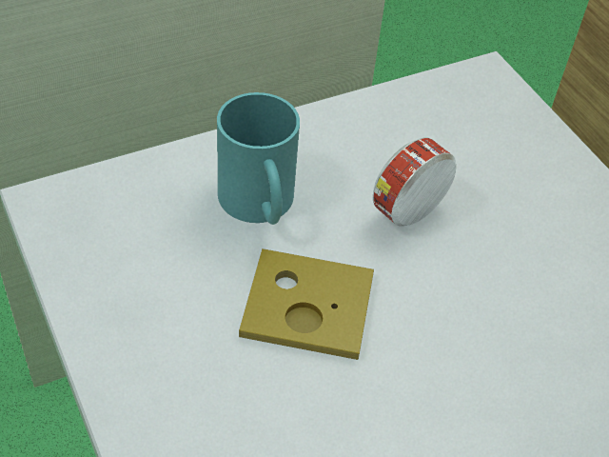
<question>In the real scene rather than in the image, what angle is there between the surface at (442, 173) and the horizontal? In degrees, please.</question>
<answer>90</answer>
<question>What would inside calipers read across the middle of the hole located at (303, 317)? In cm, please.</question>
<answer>3.3</answer>
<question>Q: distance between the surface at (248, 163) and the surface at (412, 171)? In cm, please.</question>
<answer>15.0</answer>
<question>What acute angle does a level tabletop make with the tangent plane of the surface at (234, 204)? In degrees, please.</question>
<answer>90</answer>
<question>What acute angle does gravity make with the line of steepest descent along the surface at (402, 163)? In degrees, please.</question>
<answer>60</answer>
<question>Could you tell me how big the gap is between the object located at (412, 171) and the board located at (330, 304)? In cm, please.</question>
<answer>5.3</answer>
